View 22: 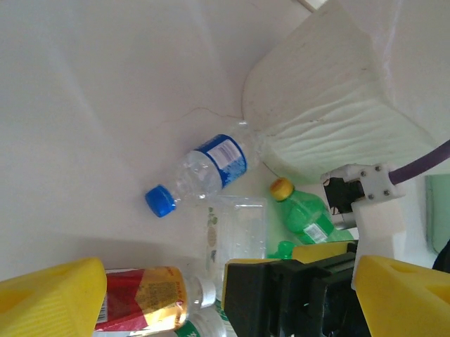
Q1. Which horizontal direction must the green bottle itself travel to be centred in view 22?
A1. left

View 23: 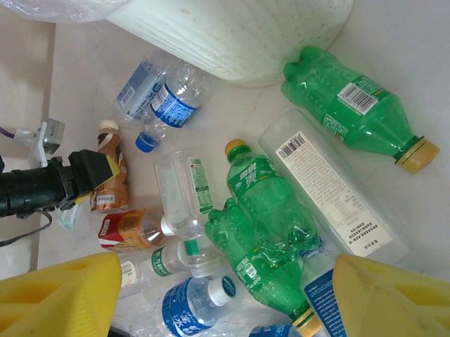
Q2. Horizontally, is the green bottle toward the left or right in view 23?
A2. right

